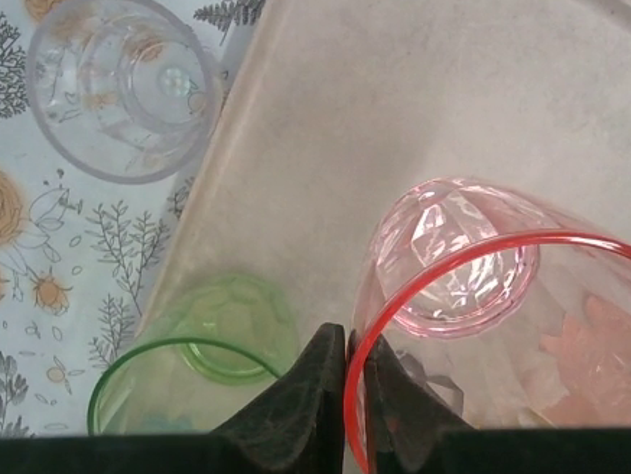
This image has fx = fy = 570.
Tell me the distance from the camera to pixel <250, 382>. Tell me briefly.
Roughly 30.6 centimetres from the viewpoint.
What is the distance between pixel <173, 291> and pixel <623, 434>, measured point to point? Tell me briefly.
Just about 27.6 centimetres.
Report the depth value at pixel <623, 434>. Tell me briefly.
Roughly 3.2 centimetres from the viewpoint.
Estimate, in the real 3D scene, the distance from pixel <464, 172> to pixel <65, 182>. Tell me briefly.
About 19.3 centimetres.
